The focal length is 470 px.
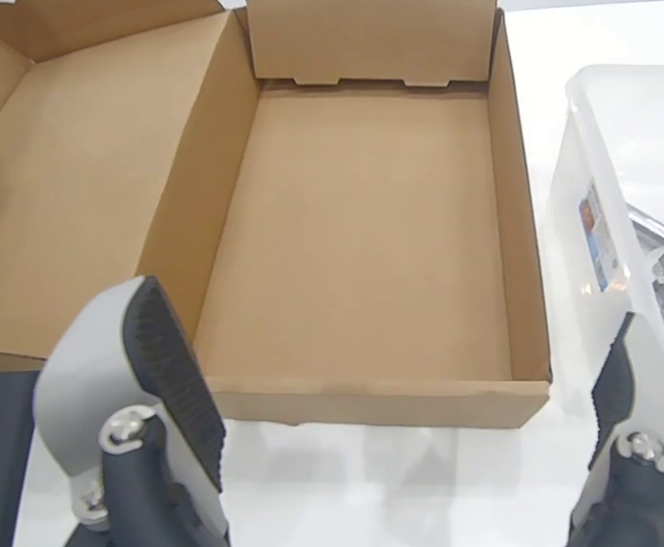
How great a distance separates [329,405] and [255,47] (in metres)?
0.28

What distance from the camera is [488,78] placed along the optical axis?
1.262ft

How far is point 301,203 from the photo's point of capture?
1.179ft

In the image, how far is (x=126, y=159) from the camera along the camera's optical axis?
317 mm

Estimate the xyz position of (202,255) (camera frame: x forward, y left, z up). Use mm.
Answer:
(330, 89, 12)

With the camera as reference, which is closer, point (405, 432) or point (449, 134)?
point (405, 432)

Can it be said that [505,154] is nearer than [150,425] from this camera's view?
No

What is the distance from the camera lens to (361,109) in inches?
15.76

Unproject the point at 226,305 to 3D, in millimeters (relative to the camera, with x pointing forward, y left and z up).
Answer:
(323, 71, -22)

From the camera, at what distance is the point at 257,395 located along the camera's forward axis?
222 mm

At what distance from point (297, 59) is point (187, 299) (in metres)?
0.21

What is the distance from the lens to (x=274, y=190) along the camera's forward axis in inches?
14.51

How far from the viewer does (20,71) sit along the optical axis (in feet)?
1.31

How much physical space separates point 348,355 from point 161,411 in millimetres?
207

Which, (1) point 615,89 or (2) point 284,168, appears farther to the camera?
(2) point 284,168

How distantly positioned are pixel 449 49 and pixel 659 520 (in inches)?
14.37

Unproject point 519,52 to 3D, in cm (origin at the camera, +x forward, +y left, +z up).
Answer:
(42.7, -17.1, 20.3)

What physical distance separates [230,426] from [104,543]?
0.20 m

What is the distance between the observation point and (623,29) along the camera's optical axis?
429 millimetres

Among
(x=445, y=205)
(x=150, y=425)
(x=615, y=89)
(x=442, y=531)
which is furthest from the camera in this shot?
(x=445, y=205)

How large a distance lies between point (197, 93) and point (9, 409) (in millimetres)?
238

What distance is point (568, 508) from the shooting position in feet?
0.78

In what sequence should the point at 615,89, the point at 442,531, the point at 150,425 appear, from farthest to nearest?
the point at 615,89
the point at 442,531
the point at 150,425
